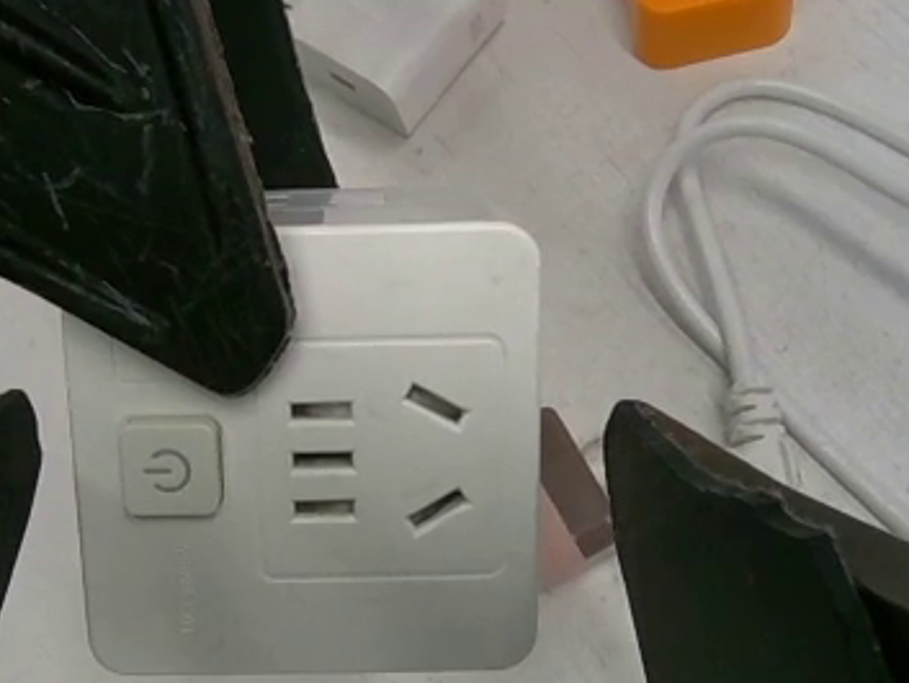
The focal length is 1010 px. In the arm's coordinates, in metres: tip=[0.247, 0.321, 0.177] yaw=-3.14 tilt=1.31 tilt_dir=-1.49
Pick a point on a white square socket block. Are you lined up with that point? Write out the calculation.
White square socket block: at (369, 539)
Where the gripper would land if lowered straight down: (318, 423)
Offset right in the picture ≈ 0.011 m
Offset up in the picture ≈ -0.020 m
Picture right, in the arm's axes = (cos(yaw), sin(yaw)) = (cos(-3.14), sin(-3.14)) = (-1.000, -0.002)
Picture up, in the arm's axes = (-sin(yaw), cos(yaw)) = (0.002, -1.000)
Move = offset right · picture right + offset up · picture up = 0.011 · (-1.000, -0.002) + (-0.020) · (0.002, -1.000) = (-0.011, 0.020) m
Target = tip + move = (0.247, 0.321) + (-0.011, 0.020) = (0.236, 0.341) m
Length of the move = √((-0.011)² + 0.020²) = 0.023 m
Lined up (within 0.02 m)? 0.023 ≥ 0.02, so no
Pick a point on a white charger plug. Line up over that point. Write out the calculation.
White charger plug: at (387, 32)
Where the gripper would land if lowered straight down: (318, 423)
Offset right in the picture ≈ -0.020 m (measured in the arm's xy plane; from this camera angle, the point appears right of the landing spot)
Offset up in the picture ≈ 0.169 m
Picture right, in the arm's axes = (cos(yaw), sin(yaw)) = (cos(-3.14), sin(-3.14)) = (-1.000, -0.002)
Picture up, in the arm's axes = (-sin(yaw), cos(yaw)) = (0.002, -1.000)
Move = offset right · picture right + offset up · picture up = -0.020 · (-1.000, -0.002) + 0.169 · (0.002, -1.000) = (0.020, -0.169) m
Target = tip + move = (0.247, 0.321) + (0.020, -0.169) = (0.267, 0.152) m
Length of the move = √(0.020² + (-0.169)²) = 0.170 m
Lined up before moving (within 0.02 m)? 0.170 ≥ 0.02, so no
